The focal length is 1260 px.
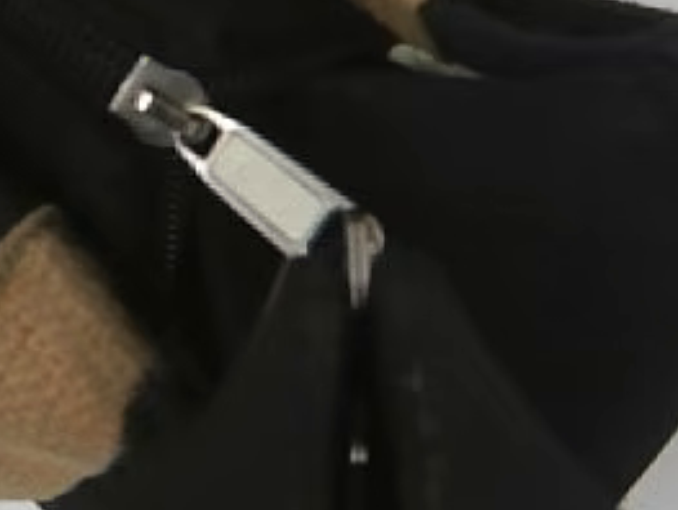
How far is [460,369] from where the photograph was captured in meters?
0.097

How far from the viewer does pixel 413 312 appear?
4.15 inches

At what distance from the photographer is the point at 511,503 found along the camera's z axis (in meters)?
0.081

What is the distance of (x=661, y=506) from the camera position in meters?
0.295

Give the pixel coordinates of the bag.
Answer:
[627,168]

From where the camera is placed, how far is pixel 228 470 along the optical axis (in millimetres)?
85
